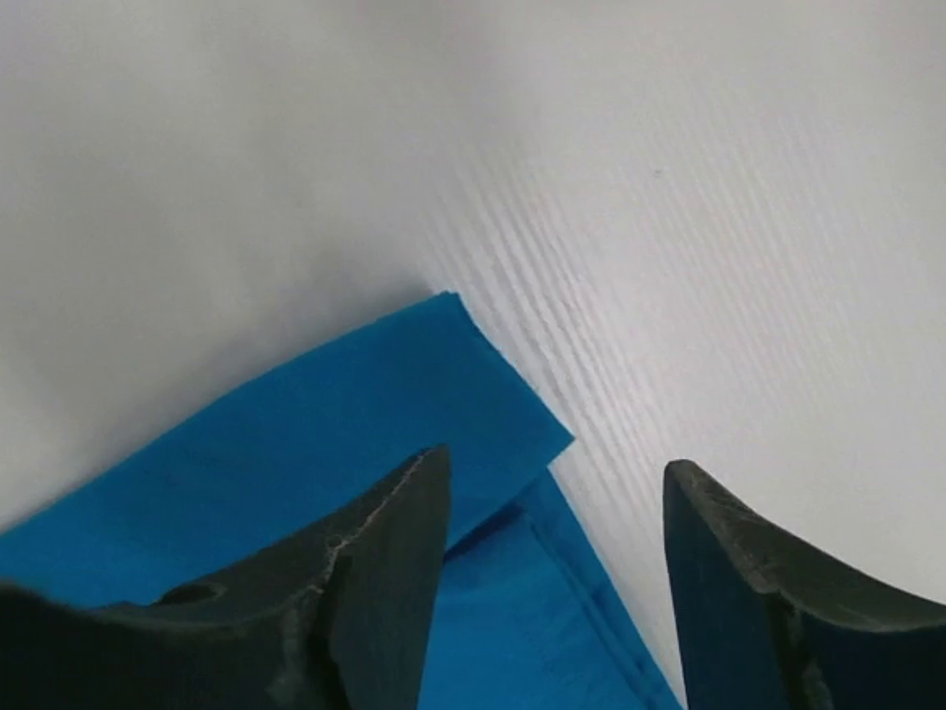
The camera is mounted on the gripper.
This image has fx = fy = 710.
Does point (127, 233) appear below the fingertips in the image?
no
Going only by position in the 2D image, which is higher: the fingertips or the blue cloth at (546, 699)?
the fingertips
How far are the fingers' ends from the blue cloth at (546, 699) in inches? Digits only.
4.5
